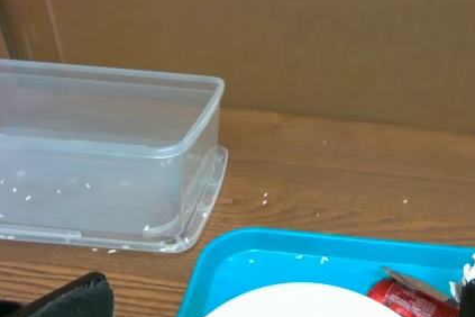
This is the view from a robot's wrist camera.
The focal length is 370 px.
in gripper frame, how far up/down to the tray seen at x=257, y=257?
Down 148 millimetres
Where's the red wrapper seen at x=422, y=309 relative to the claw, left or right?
Right
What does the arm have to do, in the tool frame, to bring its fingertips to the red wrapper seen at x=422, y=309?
Right 104 millimetres, then down 149 millimetres, then forward 129 millimetres
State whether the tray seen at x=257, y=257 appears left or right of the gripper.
Left
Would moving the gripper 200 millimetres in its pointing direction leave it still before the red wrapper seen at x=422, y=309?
Nope
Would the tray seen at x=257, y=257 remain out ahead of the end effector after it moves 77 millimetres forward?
Yep
